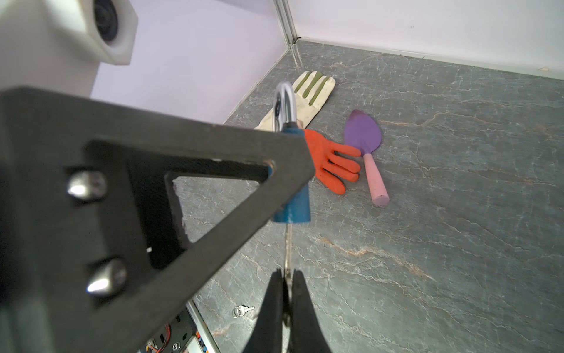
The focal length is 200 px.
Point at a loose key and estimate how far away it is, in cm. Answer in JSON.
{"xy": [241, 310], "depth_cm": 35.1}
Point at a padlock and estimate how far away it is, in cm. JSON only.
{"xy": [297, 207], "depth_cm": 7.4}
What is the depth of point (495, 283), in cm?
26.0
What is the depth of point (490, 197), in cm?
30.3
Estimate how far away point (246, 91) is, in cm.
66.1
